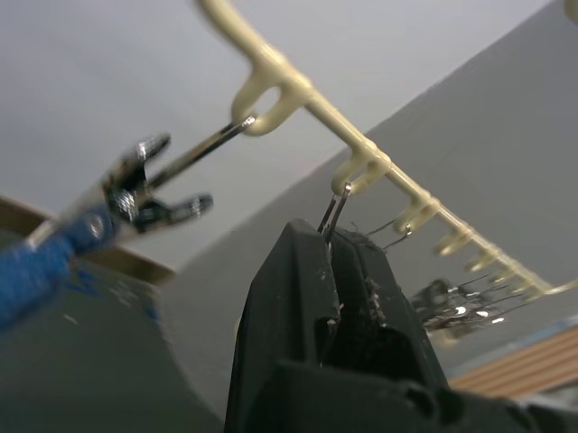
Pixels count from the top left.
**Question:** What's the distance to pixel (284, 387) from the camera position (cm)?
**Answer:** 4.6 centimetres.

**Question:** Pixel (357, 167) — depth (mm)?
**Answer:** 143 millimetres.

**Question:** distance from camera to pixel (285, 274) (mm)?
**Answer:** 72 millimetres.

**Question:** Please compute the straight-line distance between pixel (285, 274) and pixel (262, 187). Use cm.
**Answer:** 91.5 centimetres.

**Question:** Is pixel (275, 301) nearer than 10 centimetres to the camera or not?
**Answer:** Yep.

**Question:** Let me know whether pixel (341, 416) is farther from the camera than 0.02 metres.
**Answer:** Yep.

